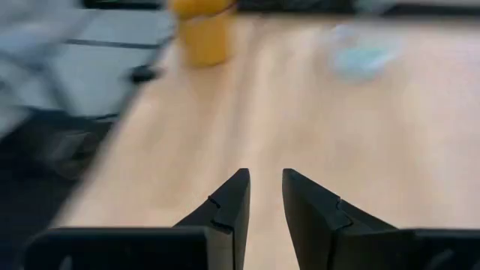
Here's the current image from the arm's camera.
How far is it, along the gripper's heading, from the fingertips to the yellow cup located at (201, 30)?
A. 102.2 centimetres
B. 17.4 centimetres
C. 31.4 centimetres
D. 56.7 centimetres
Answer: C. 31.4 centimetres
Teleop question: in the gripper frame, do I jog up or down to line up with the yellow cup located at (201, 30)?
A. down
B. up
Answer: B. up
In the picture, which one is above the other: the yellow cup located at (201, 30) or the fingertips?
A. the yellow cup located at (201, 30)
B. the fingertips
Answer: A. the yellow cup located at (201, 30)
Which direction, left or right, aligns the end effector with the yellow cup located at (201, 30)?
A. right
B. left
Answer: B. left
